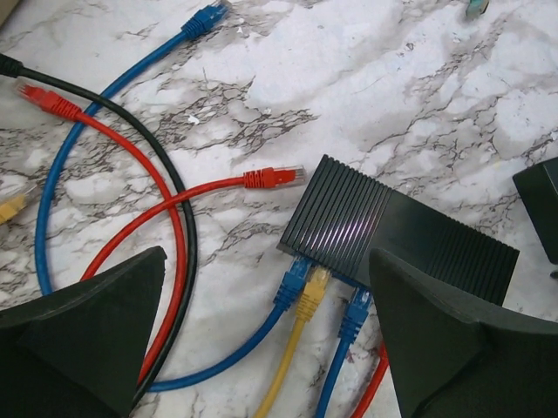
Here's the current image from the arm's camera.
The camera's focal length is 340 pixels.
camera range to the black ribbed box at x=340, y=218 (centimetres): 21
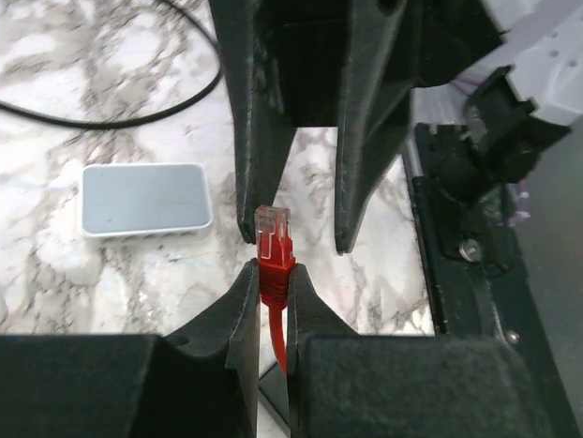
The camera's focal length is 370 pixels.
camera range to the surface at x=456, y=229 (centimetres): 42
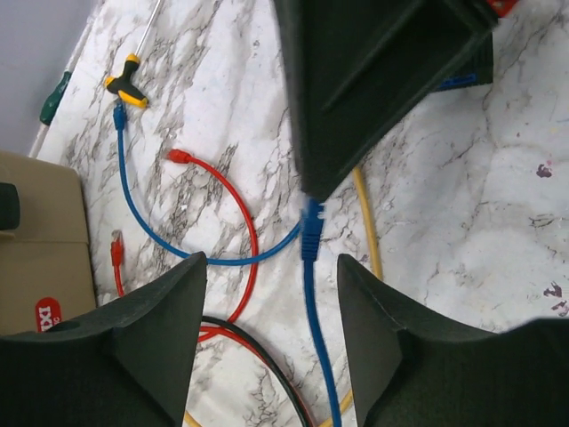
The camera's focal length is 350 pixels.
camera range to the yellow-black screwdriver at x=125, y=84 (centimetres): 42
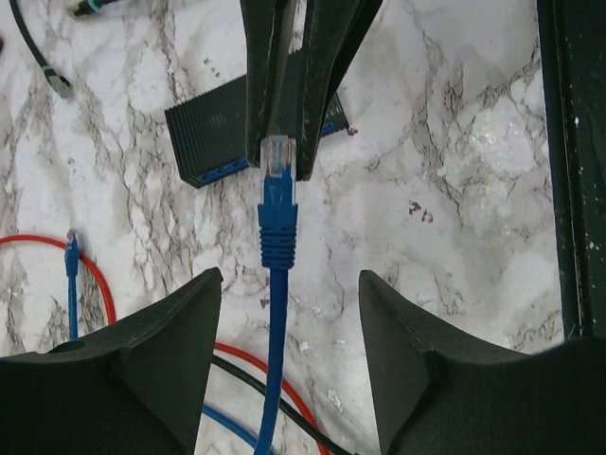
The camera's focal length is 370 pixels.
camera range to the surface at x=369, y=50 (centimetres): 30
